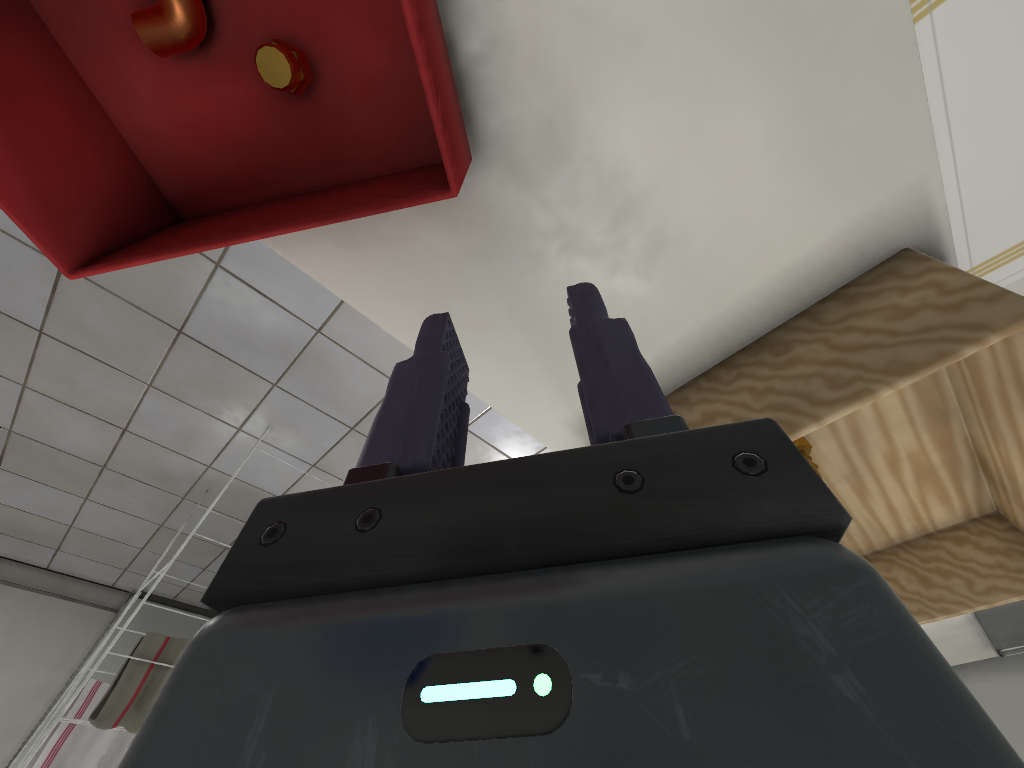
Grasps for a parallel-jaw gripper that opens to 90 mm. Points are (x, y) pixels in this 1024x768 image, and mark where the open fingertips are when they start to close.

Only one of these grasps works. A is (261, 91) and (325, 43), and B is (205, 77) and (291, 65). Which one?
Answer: A

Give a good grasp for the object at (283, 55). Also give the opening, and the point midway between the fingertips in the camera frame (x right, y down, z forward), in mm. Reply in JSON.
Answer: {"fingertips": [[277, 10], [306, 121]], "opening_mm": 43, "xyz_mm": [-110, -158, 197]}

